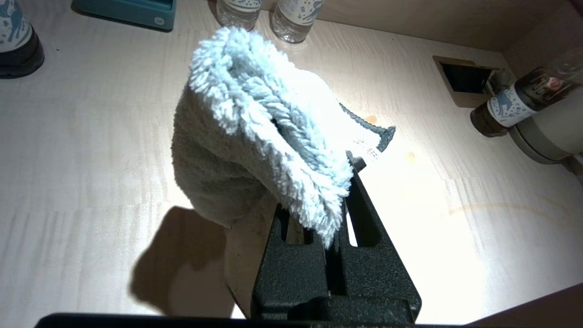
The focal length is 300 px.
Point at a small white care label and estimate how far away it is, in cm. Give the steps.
Position in the image: (508, 110)
Edges: (500, 92), (519, 121)
Size in the image = √((519 − 500)² + (121 − 92)²) = 35 px
Physical size ≈ 6.5 cm
Depth = focal length × physical size ÷ size in the image = 300 × 6.5 ÷ 35 = 55.7 cm
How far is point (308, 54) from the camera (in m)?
0.502
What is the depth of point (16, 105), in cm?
30.9
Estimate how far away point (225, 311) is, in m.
0.295
